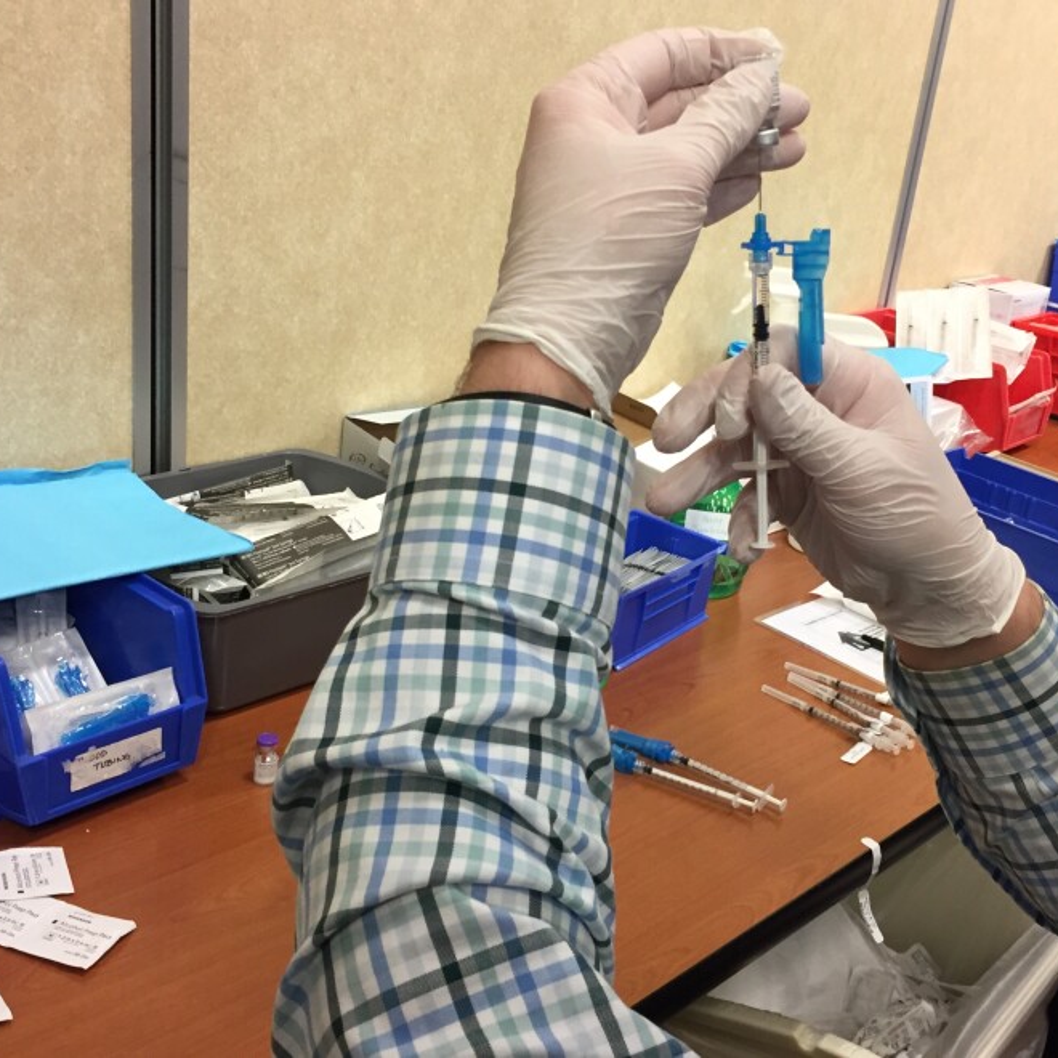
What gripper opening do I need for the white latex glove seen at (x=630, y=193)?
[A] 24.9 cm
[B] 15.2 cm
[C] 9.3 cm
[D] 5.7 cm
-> [C]
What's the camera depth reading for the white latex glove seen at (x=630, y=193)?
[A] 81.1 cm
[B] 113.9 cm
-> [A]
